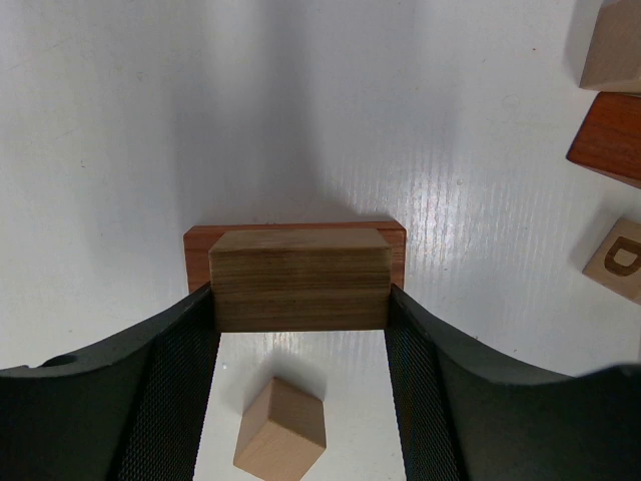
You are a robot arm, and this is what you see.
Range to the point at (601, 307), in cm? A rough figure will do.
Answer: About 19 centimeters
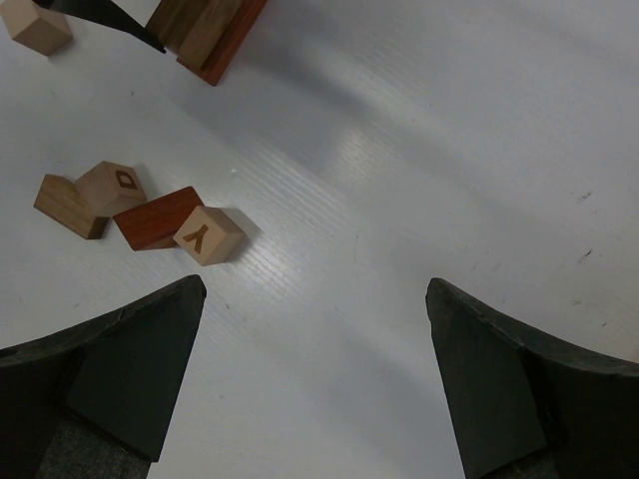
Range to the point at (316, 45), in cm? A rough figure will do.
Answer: About 27 centimeters
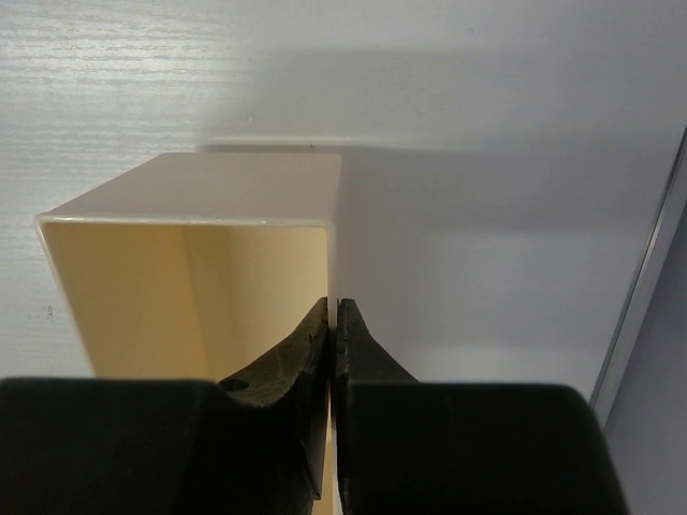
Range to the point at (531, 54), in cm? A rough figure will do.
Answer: About 16 centimeters
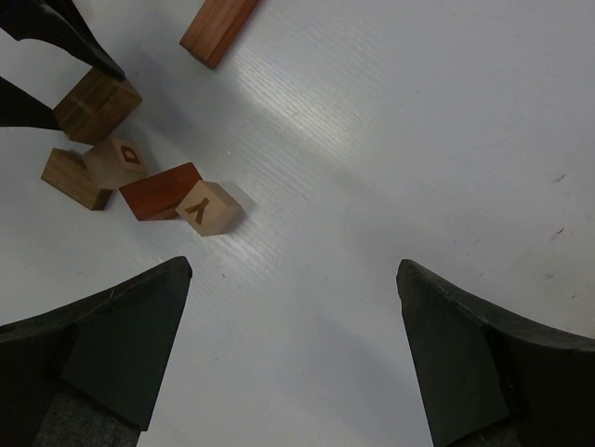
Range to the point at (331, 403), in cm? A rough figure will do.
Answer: About 28 centimeters
